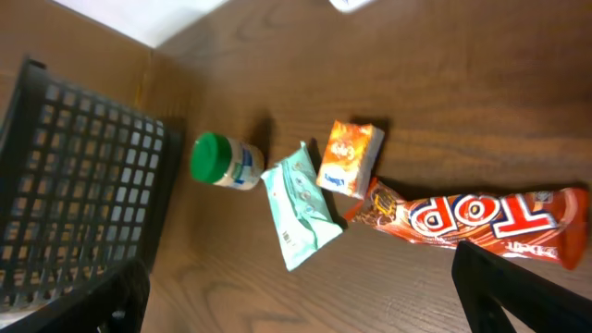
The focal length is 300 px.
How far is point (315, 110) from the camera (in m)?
0.38
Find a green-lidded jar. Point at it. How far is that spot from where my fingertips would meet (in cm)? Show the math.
Where the fingertips would meet: pixel (292, 275), depth ~ 9.5 cm
Green-lidded jar: pixel (227, 160), depth ~ 37.2 cm
Ahead = object depth - fingertip depth = 37.2 - 9.5 = 27.7 cm
Right of the fingertips ~ -8.2 cm
Down from the fingertips ~ -4.1 cm
Total distance = sqrt(ahead**2 + right**2 + down**2) = sqrt(27.7**2 + (-8.2)**2 + (-4.1)**2) = 29.2 cm
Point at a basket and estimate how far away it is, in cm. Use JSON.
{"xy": [91, 155], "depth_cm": 49.6}
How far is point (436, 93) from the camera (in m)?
0.28
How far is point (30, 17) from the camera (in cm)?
73.3
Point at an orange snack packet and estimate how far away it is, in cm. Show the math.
Location: (354, 139)
Opposite edges: (339, 192), (360, 126)
Size in the image = sqrt((360 - 339)**2 + (192 - 126)**2) = 69 px
Real size ~ 6.7 cm
Depth = focal length * real size / size in the image = 300 * 6.7 / 69 = 29.1 cm
